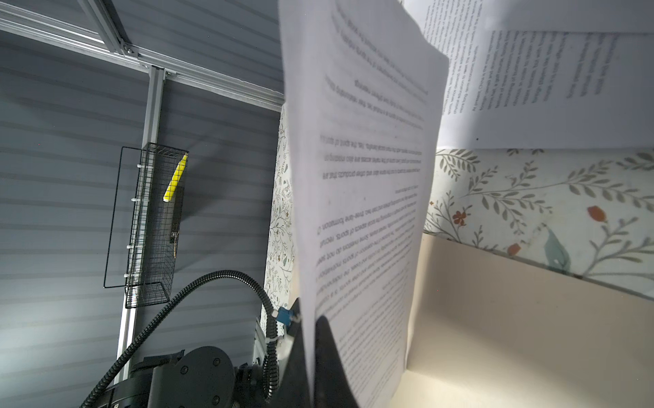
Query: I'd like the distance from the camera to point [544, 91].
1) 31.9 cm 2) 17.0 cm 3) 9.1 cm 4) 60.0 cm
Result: 2
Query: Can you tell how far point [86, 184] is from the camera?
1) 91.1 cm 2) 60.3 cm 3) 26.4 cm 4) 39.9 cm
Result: 2
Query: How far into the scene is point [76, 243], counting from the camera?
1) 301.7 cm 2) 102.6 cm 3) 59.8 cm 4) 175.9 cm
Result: 3
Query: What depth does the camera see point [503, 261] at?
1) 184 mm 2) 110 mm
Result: 1
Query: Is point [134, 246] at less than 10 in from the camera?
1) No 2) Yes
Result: 1
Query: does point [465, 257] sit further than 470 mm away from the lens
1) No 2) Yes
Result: 1
